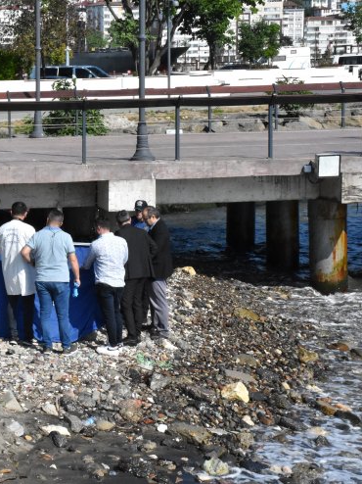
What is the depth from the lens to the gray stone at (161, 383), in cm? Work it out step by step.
Edges: (149, 381), (171, 381)
True size parallel to the image plane ≈ 23.2 cm
Size in pixels = 171 - 149 = 22 px
Focal length ≈ 1030 px
Distance from the camera = focal length * true size / size in pixels = 1030 * 23.2 / 22 = 1086.2 cm
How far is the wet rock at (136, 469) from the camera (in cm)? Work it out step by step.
Edges: (118, 462), (155, 475)
True size parallel to the image plane ≈ 34.3 cm
Size in pixels = sqrt((155 - 118)^2 + (475 - 462)^2) = 39 px
Distance from the camera = focal length * true size / size in pixels = 1030 * 34.3 / 39 = 905.9 cm
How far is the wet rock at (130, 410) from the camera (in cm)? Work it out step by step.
Edges: (118, 411), (142, 411)
True size parallel to the image plane ≈ 23.9 cm
Size in pixels = 142 - 118 = 24 px
Distance from the camera = focal length * true size / size in pixels = 1030 * 23.9 / 24 = 1025.7 cm
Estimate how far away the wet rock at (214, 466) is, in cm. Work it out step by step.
Edges: (202, 467), (229, 467)
True size parallel to the image plane ≈ 24.4 cm
Size in pixels = 229 - 202 = 27 px
Distance from the camera = focal length * true size / size in pixels = 1030 * 24.4 / 27 = 930.8 cm
